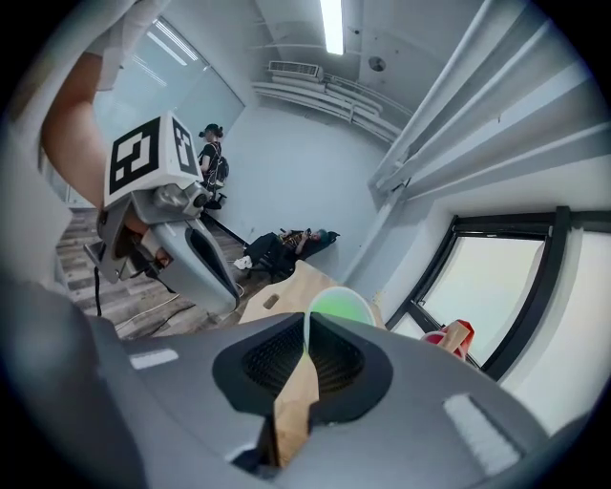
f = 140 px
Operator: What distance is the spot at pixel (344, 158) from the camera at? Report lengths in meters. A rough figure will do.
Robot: 2.13
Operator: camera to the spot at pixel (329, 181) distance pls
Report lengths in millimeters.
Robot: 2201
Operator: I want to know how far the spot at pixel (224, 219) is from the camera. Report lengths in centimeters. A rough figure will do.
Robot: 258
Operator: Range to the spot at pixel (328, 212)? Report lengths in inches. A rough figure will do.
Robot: 88
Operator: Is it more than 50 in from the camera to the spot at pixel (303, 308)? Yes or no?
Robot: No.
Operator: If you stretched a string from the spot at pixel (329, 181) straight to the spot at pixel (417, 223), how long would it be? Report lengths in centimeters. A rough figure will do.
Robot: 148
